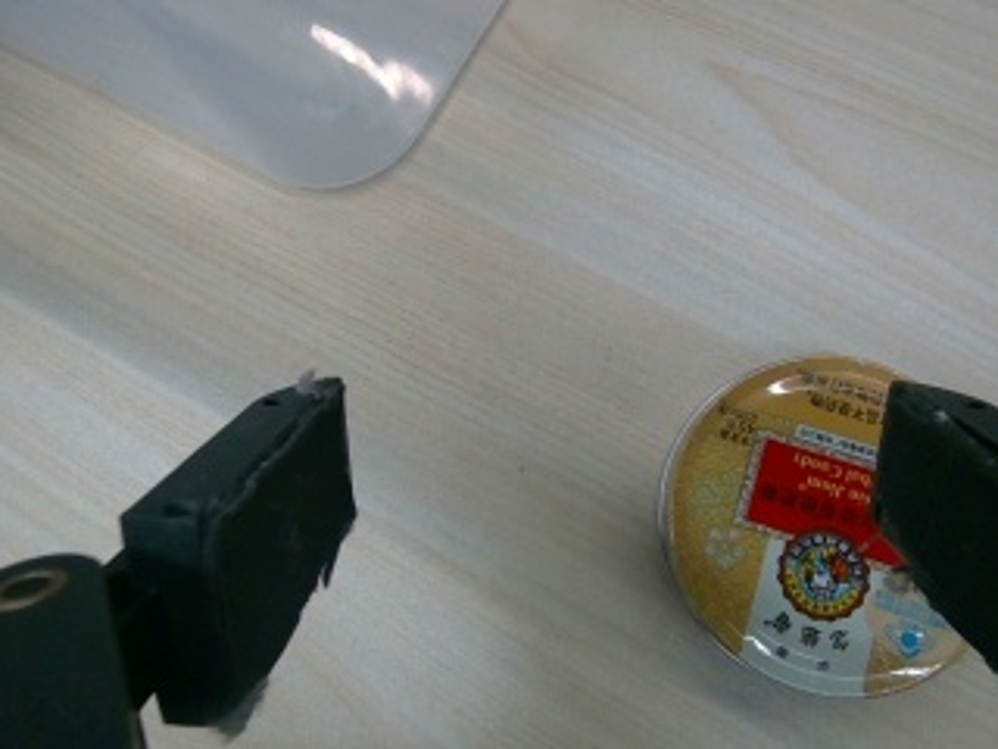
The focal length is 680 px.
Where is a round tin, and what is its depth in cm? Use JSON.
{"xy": [806, 600], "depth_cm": 13.9}
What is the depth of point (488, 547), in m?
0.166
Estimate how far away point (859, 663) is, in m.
0.136
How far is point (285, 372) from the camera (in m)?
0.177
